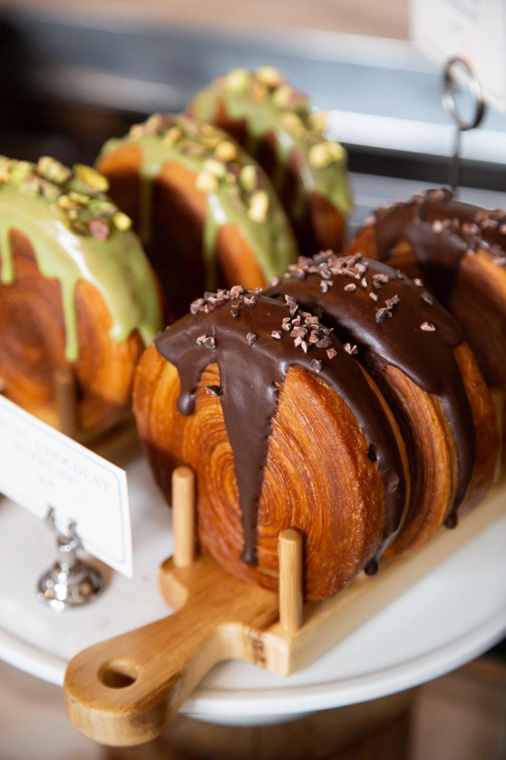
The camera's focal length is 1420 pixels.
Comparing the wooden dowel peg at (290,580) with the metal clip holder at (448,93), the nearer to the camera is the wooden dowel peg.
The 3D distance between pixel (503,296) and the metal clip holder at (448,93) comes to 14.0 cm.
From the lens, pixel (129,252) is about 56.8 cm away.
